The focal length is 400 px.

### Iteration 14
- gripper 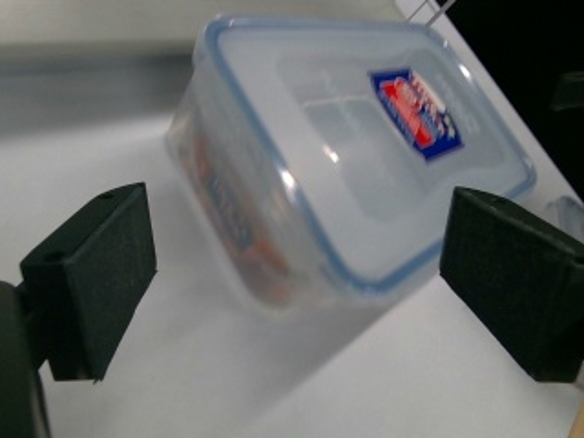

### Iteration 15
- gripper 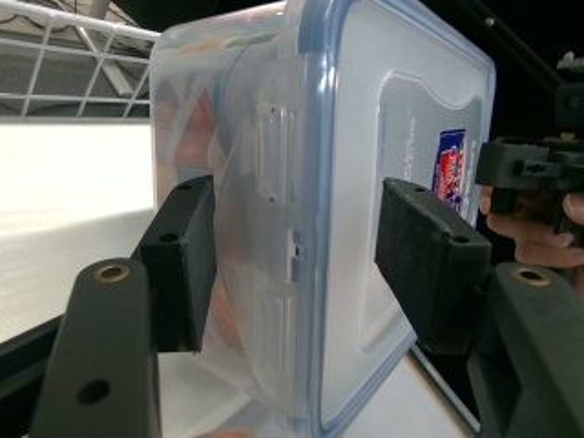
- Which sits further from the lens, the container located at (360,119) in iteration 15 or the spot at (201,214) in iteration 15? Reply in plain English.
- Farther: the container located at (360,119) in iteration 15
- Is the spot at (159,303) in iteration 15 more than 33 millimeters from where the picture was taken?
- yes
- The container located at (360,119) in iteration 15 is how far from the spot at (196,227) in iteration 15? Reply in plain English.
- My estimate is 71 millimeters.
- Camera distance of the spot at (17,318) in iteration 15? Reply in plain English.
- Depth: 289 millimeters.
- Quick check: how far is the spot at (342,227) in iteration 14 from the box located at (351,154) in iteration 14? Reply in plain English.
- Roughly 34 millimeters in a straight line.
